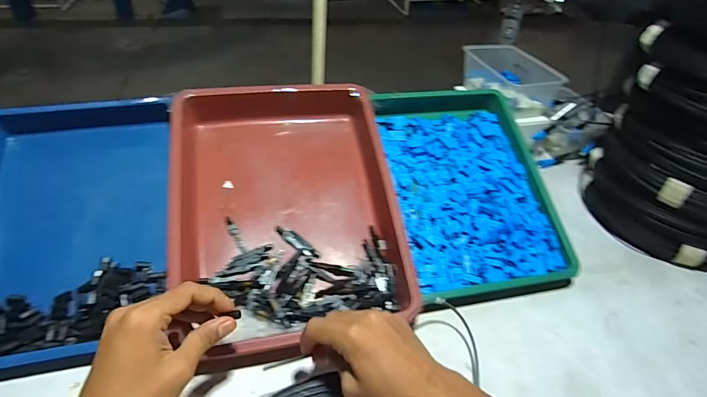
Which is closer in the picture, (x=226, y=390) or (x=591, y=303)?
(x=226, y=390)

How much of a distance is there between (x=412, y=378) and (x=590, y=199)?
0.489 m

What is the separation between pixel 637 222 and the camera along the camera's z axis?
1.867 feet

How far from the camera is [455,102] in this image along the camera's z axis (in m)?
0.653

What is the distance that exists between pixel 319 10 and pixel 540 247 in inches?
19.81

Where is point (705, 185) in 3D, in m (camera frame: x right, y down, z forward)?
(0.446, -0.016, 0.496)

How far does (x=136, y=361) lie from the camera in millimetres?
293

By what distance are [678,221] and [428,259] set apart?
13.40 inches

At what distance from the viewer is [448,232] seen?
0.535 metres

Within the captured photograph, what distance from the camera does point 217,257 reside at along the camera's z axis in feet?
1.597

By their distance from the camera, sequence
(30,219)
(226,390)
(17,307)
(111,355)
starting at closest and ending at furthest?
1. (111,355)
2. (226,390)
3. (17,307)
4. (30,219)

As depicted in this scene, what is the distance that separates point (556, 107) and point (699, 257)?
342mm

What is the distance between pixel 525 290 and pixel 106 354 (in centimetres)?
45.6

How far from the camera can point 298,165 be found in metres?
0.583

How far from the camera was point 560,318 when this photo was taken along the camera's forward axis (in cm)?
48.7

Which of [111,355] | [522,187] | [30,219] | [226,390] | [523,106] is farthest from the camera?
[523,106]

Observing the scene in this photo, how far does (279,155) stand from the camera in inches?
23.02

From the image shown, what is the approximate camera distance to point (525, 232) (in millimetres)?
534

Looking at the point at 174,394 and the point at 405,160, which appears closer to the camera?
the point at 174,394

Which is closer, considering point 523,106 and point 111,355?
point 111,355

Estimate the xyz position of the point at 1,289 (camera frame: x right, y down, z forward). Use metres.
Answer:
(-0.386, 0.100, 0.452)

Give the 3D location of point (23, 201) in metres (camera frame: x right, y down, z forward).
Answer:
(-0.396, 0.003, 0.494)
